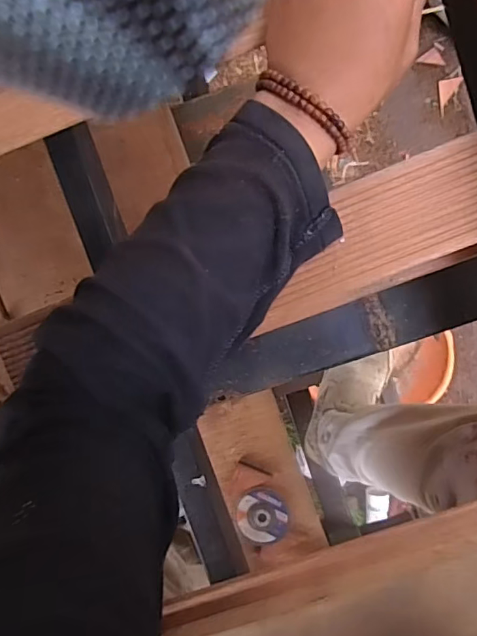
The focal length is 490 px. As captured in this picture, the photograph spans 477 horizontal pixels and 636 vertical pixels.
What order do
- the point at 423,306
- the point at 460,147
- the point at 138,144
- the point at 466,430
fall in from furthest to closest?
the point at 138,144
the point at 466,430
the point at 423,306
the point at 460,147

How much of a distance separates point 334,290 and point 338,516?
753 millimetres

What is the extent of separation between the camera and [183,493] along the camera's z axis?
455 mm

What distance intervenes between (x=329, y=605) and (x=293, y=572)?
0.031 m

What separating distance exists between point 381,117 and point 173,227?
4.420 feet

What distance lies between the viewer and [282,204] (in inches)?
10.75

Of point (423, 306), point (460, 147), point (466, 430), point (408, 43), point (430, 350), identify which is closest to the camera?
point (408, 43)

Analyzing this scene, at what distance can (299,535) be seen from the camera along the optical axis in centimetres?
84.6

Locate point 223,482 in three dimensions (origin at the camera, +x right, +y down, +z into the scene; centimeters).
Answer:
(-2.5, 28.0, 83.5)

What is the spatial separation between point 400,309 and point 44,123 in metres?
0.307

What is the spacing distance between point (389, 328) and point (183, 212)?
0.759 ft

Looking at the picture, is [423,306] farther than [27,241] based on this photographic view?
No

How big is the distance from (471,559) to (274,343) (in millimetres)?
212

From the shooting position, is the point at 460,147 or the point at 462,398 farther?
the point at 462,398

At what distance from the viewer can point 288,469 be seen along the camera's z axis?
0.845 meters

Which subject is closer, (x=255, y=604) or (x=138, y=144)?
(x=255, y=604)

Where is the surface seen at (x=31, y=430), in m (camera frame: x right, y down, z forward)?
(-0.105, 0.057, 0.249)

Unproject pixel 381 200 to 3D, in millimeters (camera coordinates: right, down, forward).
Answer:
(95, -78, 325)

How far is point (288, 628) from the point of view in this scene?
0.328 metres

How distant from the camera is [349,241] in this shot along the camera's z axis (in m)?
0.330

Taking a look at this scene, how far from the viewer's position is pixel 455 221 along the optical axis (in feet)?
1.068

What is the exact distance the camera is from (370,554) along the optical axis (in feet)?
1.078

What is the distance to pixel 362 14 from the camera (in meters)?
0.245
